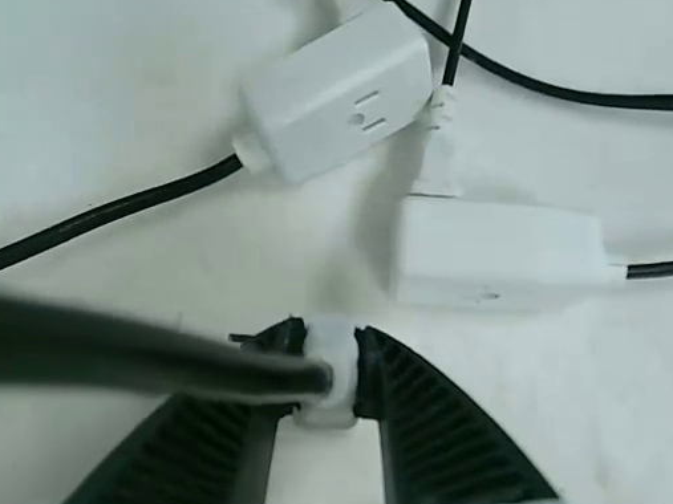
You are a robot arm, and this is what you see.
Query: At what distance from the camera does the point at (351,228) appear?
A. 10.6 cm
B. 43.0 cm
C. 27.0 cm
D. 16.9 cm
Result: D
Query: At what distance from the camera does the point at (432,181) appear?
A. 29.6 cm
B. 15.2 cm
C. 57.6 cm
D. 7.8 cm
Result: B
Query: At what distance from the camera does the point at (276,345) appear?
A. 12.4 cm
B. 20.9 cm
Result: A
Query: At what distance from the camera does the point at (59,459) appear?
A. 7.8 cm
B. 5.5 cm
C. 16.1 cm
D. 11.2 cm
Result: C
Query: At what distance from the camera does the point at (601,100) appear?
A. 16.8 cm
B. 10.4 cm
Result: A
